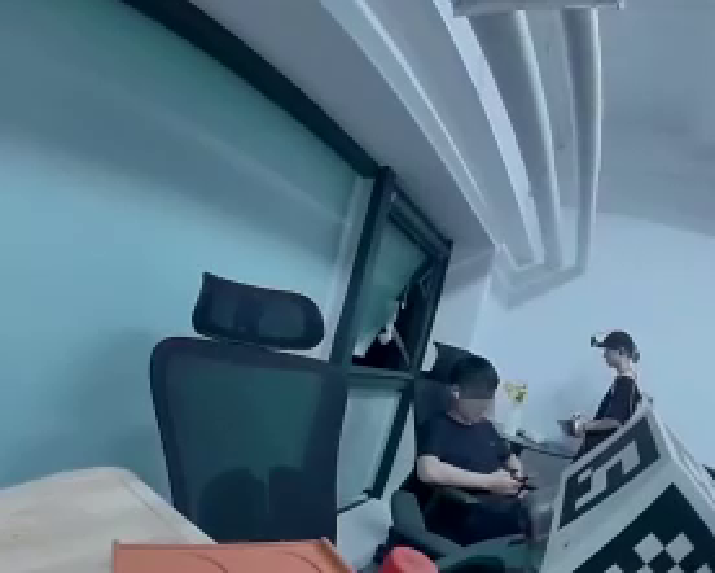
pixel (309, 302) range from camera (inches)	40.1
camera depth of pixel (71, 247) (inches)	29.8
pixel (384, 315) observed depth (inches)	96.0
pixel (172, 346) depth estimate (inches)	28.2
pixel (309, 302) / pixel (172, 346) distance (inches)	15.5
